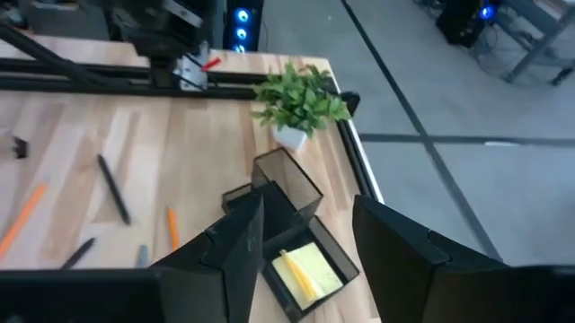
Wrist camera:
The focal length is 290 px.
Query: If you extend the line from the yellow sticky-note block near (308, 257) through the dark pen near (119, 201) beyond the dark pen near (119, 201), does it keep heading right or left horizontally?
(A) left (B) right
Result: (A) left
Query: After spinning the image a half circle, would the dark pen near (119, 201) lie left or right of centre?
(A) left (B) right
Result: (B) right
